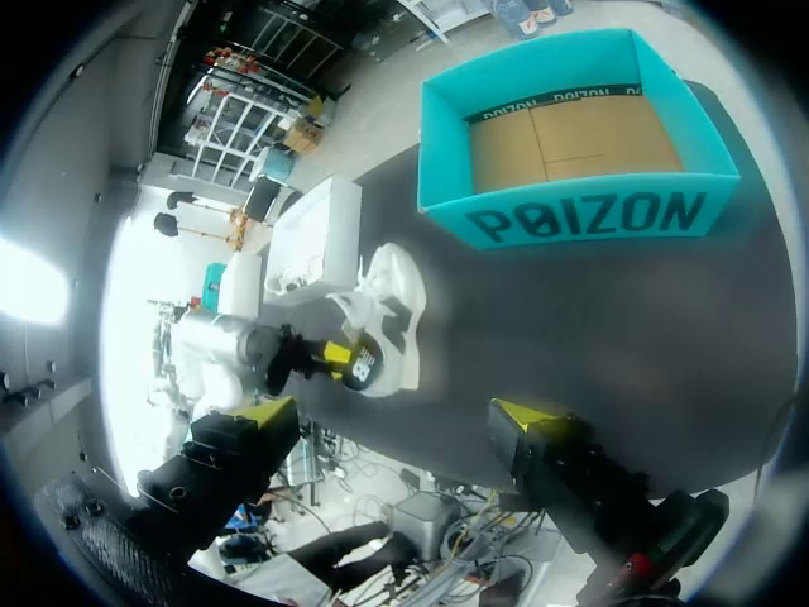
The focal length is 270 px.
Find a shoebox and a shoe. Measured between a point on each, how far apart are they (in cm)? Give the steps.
Shoebox: at (563, 138), depth ≈ 31.8 cm
Shoe: at (386, 306), depth ≈ 45.9 cm
Gap across the image ≈ 41.1 cm
Depth gap = 45.9 - 31.8 = 14.1 cm
Straight-line distance = √(gap across the image² + depth gap²) = √(41.1² + 14.1²) = 43.5 cm
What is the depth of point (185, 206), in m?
3.238
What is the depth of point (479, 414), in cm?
38.7
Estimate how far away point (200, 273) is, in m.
3.466
